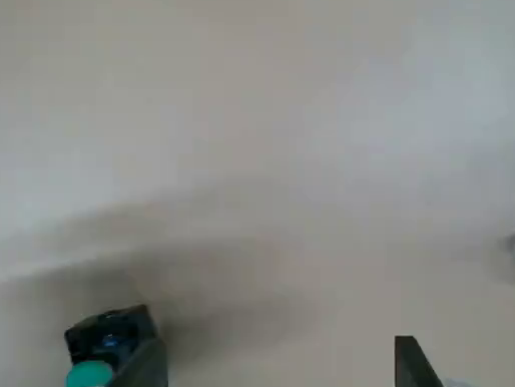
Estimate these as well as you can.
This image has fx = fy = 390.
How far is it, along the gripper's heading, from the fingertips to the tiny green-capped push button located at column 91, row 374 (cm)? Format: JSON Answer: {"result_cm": 18.3}
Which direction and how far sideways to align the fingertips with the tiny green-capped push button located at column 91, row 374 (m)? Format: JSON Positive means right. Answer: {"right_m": -0.189}
